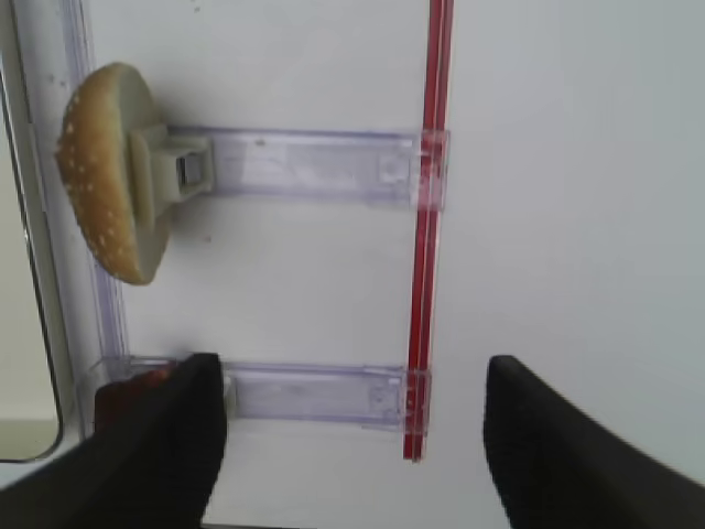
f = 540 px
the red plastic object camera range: 11.1 in
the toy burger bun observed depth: 7.0 in
